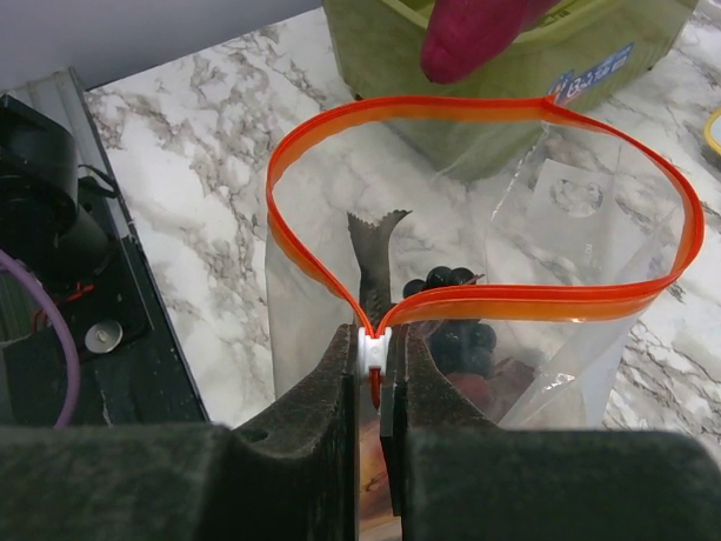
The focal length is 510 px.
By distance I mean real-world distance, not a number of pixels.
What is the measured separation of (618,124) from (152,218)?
478mm

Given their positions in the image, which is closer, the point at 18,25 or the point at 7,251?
the point at 7,251

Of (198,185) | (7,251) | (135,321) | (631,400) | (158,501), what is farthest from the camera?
(198,185)

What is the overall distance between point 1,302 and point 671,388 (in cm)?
56.0

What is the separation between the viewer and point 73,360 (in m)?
0.41

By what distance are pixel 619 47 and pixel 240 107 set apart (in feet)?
1.27

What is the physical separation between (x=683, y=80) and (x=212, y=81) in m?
0.53

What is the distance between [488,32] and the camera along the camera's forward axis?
0.18 m

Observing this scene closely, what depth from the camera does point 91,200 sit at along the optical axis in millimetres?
515

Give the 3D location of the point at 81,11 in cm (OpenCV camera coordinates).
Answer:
(-30.8, -28.8, 59.0)

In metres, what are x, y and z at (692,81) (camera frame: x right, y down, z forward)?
(0.369, -0.210, 0.532)

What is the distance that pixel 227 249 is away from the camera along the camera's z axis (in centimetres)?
47.5

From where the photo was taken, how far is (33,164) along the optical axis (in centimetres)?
36.1

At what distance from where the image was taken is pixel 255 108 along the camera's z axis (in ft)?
1.87

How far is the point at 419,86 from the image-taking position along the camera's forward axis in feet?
1.34

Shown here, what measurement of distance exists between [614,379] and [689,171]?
24.2 cm

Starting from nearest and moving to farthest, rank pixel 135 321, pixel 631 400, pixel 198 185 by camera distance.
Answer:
1. pixel 631 400
2. pixel 135 321
3. pixel 198 185

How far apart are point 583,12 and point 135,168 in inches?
17.27

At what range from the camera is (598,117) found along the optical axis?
1.699 ft

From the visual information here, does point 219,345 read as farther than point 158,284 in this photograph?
No

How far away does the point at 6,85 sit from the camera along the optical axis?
62.0 cm

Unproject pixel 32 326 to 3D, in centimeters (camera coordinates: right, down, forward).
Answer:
(-27.5, 4.7, 45.2)

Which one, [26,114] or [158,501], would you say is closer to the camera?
[158,501]
